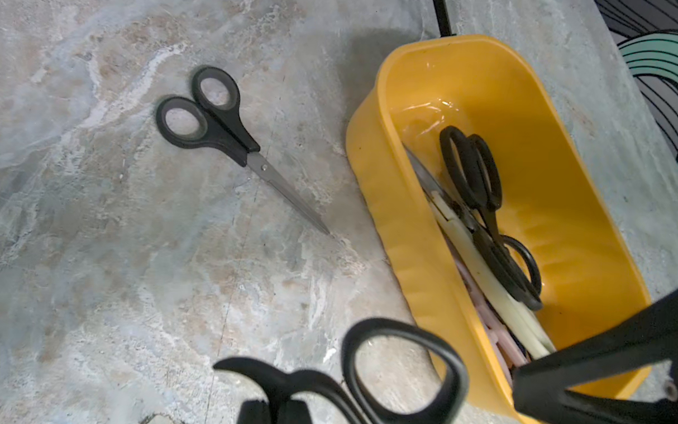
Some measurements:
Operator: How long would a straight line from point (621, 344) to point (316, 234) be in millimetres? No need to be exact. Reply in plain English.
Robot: Around 163 mm.
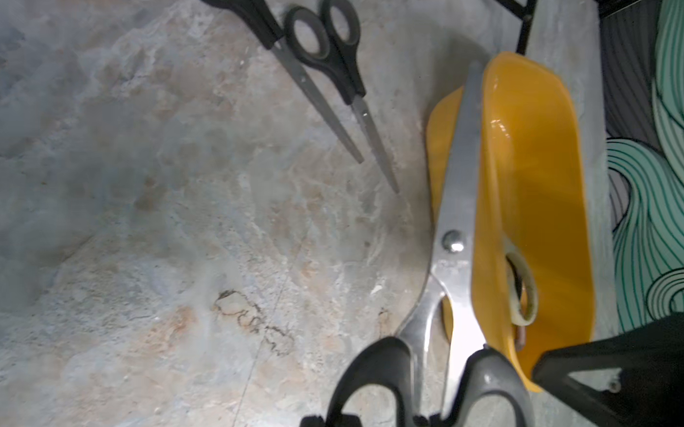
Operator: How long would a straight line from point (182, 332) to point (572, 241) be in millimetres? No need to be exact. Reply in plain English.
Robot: Around 355 mm.
